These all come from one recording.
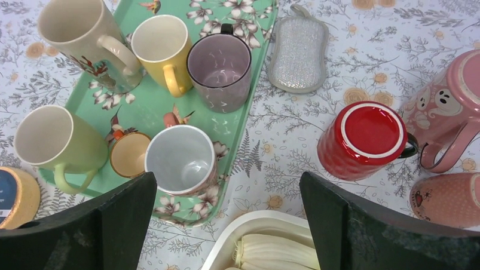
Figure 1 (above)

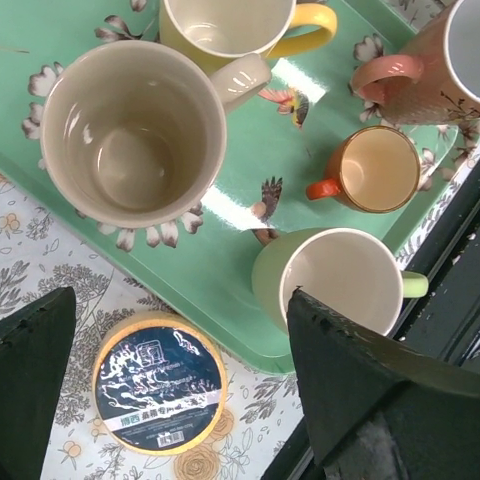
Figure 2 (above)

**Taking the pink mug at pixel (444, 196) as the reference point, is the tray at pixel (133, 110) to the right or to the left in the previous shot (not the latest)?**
Left

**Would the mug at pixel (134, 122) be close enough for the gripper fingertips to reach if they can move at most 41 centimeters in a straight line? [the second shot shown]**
Yes

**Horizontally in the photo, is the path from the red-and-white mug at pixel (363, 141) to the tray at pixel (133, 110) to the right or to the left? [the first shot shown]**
Left

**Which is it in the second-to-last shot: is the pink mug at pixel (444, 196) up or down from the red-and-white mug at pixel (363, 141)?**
Down

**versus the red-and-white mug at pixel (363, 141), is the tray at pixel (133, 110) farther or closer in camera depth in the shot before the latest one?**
Farther

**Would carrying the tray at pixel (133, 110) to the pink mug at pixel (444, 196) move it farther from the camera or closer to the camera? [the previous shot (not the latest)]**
Closer

